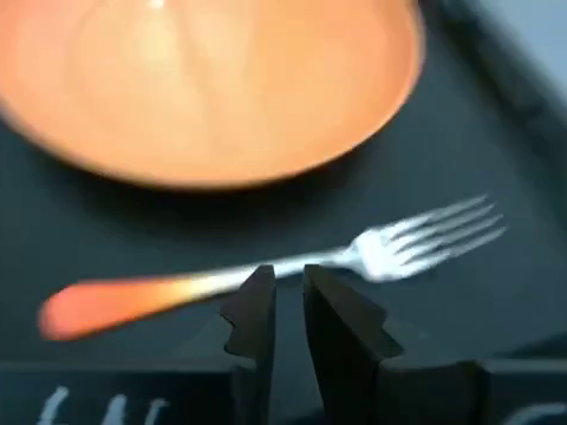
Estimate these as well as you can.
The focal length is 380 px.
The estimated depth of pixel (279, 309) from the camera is 16.3cm.
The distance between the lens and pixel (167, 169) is 17.4cm.
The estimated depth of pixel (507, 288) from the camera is 18.4cm.
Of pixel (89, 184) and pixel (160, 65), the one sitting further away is pixel (160, 65).
